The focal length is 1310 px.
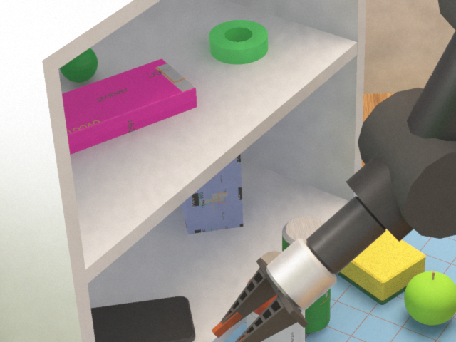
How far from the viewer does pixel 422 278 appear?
4.806ft

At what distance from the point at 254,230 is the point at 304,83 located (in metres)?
0.243

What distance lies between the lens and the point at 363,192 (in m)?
1.203

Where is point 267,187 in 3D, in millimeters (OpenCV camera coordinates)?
(50, 20, 1675)

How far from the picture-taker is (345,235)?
1.216m

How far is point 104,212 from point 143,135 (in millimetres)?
132

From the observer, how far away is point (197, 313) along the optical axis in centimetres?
148.9

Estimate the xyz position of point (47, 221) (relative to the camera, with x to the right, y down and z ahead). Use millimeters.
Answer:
(-160, 45, 1164)

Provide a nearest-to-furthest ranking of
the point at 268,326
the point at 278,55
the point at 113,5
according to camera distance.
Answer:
the point at 113,5
the point at 268,326
the point at 278,55

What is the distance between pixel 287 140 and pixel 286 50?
0.622ft

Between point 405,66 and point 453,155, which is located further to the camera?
point 405,66

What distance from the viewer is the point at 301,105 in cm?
161.0

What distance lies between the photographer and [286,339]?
1409 millimetres

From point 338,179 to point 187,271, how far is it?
0.231 meters

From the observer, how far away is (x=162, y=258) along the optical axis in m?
1.569

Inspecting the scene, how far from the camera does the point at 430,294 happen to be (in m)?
1.450

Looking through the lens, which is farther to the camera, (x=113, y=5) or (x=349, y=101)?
(x=349, y=101)
